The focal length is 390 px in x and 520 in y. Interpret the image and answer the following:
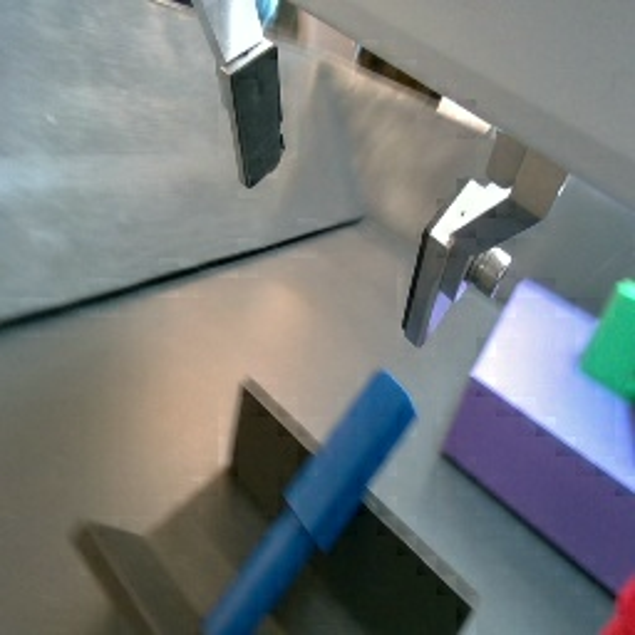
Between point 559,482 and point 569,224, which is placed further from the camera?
point 569,224

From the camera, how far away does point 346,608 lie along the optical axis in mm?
171

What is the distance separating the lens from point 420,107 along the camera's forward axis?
1.787 ft

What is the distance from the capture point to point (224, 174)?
0.393 m

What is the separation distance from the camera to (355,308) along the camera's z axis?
1.290 ft

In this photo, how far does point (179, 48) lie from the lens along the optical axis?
38.7 centimetres

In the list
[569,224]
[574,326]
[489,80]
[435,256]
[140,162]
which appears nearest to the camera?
[489,80]

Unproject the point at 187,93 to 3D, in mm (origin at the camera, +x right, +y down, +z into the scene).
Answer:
(-122, -167, 382)

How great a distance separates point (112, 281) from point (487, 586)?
287 millimetres

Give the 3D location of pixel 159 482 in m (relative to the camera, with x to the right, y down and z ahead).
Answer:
(-0.077, 0.063, 0.196)

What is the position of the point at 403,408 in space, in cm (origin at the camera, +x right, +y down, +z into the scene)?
(3.6, 2.7, 15.2)

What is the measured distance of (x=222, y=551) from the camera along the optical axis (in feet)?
0.568

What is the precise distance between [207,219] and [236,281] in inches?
2.09

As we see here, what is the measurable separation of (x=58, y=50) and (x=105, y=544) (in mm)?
295

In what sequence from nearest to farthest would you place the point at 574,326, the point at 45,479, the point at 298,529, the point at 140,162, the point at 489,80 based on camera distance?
1. the point at 489,80
2. the point at 298,529
3. the point at 45,479
4. the point at 140,162
5. the point at 574,326

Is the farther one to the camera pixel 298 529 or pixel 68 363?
pixel 68 363

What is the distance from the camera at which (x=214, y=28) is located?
12.3cm

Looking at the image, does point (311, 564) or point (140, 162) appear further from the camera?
point (140, 162)

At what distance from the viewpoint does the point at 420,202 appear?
0.560 meters

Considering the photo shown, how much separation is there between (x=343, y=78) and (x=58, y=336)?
1.619 feet

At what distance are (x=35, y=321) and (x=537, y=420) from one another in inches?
12.58

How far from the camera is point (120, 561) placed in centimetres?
13.0

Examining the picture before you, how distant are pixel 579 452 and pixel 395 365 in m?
0.145
